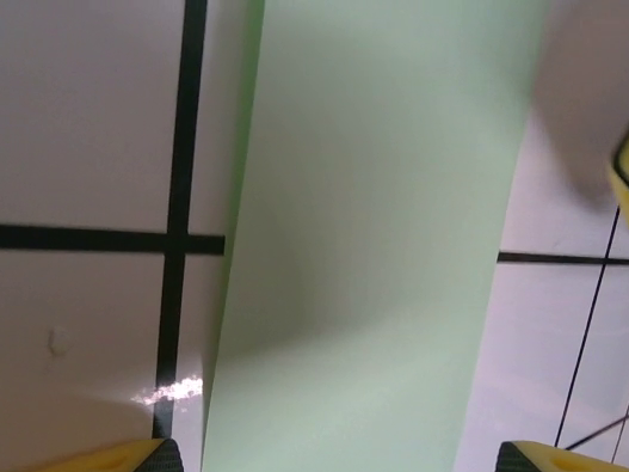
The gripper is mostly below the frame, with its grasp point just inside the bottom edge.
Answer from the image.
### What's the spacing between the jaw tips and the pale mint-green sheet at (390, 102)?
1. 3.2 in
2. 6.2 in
1

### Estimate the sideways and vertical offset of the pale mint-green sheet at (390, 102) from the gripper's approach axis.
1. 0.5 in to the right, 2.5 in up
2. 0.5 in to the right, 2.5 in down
1

